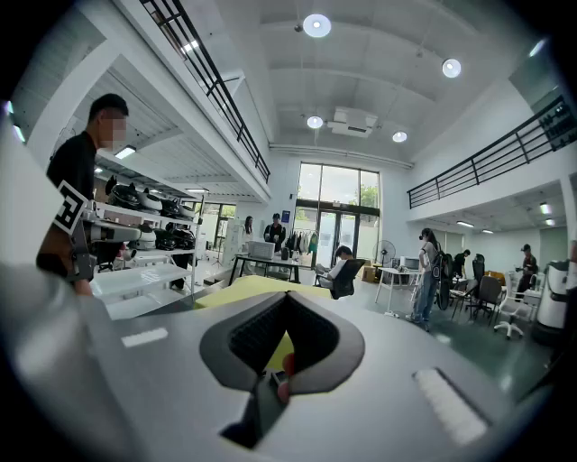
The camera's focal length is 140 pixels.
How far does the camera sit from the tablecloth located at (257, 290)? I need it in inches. about 34.9 inches
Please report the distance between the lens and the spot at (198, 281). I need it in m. about 2.865 metres
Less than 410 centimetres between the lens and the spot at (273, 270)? yes
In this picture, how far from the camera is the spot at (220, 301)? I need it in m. about 0.620 metres
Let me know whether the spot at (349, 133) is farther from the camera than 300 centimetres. yes
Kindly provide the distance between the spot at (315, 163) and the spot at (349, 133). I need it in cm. about 177.2 centimetres
